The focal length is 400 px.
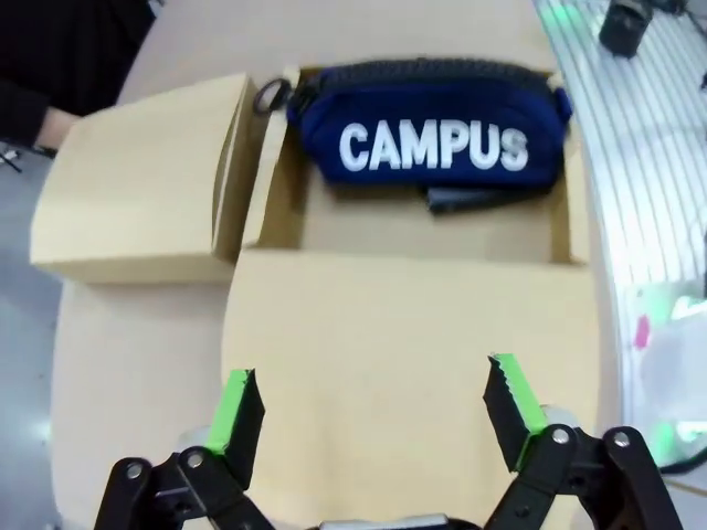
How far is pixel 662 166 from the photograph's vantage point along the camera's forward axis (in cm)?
46.2

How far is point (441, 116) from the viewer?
0.929 feet

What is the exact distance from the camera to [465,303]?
24.0cm

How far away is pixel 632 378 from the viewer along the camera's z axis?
1.238 feet

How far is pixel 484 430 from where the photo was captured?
0.217 meters

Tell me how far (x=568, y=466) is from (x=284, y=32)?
555 millimetres

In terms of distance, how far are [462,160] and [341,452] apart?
23.0 cm

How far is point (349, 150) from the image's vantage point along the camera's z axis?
0.314m

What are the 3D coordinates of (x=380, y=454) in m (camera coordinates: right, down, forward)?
(0.017, 0.113, 0.229)

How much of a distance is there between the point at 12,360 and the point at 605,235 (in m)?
2.060

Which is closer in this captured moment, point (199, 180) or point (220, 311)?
point (199, 180)

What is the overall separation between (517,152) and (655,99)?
1.578 ft

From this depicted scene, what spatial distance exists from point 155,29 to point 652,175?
2.726 ft

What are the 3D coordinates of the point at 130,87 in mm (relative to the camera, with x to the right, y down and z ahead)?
(-338, -278, 499)

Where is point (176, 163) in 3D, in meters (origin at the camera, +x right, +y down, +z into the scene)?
(-0.150, -0.091, 0.309)

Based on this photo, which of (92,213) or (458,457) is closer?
(458,457)

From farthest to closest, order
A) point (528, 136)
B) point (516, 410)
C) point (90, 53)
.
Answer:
point (90, 53)
point (528, 136)
point (516, 410)

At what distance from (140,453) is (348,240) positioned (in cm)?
29.8

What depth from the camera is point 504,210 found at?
0.341 m

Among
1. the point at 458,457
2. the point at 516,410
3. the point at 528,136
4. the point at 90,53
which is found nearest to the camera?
the point at 516,410

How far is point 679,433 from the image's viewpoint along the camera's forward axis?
0.337m

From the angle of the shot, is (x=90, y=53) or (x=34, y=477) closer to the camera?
(x=90, y=53)

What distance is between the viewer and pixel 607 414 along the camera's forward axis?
284mm
